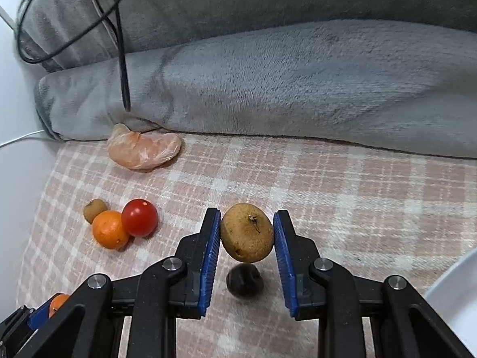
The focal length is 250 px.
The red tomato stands 2.5 centimeters high.
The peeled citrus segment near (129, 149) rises 2.3 centimeters from the tabletop.
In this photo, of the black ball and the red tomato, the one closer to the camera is the black ball.
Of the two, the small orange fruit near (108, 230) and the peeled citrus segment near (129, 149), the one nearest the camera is the small orange fruit.
